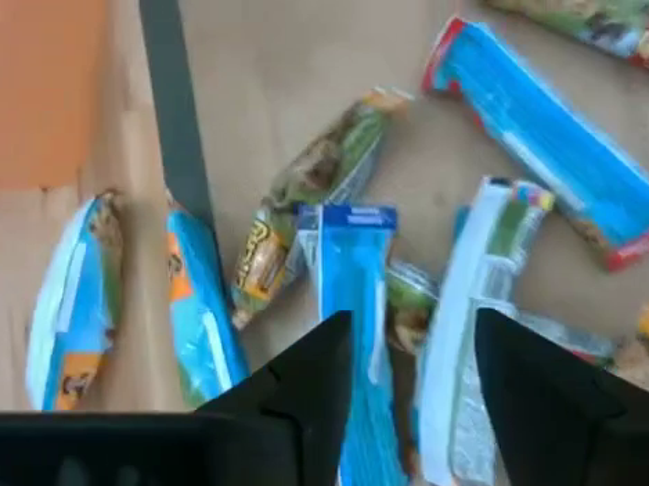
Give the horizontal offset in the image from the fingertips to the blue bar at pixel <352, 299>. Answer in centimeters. 2.1 cm left
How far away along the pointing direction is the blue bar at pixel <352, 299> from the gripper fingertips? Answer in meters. 0.067 m
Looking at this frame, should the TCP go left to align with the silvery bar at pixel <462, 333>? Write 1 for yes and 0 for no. 0
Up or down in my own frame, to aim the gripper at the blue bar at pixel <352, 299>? down
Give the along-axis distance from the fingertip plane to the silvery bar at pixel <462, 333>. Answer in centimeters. 5.7 cm
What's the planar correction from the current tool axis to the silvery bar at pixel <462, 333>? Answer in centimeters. 2.3 cm right; 3.3 cm down
